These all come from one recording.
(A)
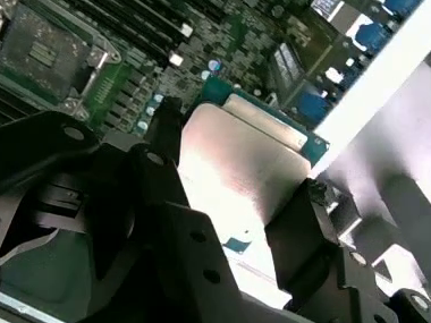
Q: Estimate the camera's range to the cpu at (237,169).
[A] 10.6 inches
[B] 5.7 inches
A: [B] 5.7 inches
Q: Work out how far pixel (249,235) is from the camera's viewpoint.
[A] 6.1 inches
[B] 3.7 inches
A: [A] 6.1 inches
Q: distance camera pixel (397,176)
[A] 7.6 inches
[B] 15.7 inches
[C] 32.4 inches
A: [B] 15.7 inches
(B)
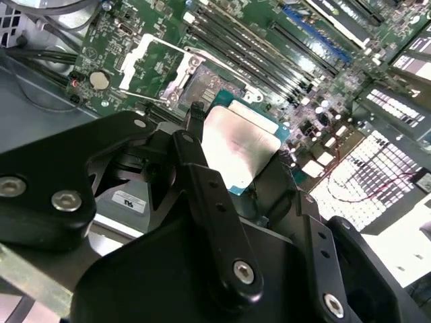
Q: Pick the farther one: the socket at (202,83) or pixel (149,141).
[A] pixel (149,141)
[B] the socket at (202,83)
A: [B] the socket at (202,83)
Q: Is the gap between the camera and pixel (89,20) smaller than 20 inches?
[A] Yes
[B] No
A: [A] Yes
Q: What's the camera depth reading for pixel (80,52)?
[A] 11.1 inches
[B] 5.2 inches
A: [A] 11.1 inches
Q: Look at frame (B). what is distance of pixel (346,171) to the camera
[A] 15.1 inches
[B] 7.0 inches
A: [A] 15.1 inches
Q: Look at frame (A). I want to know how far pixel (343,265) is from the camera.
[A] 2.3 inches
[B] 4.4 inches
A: [B] 4.4 inches
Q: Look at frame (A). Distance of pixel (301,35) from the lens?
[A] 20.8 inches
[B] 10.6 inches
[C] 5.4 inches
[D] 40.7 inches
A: [B] 10.6 inches
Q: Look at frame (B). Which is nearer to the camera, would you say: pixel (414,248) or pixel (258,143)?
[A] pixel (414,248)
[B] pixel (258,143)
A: [B] pixel (258,143)
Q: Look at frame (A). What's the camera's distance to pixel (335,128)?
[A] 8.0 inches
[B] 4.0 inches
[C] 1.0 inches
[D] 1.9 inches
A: [A] 8.0 inches
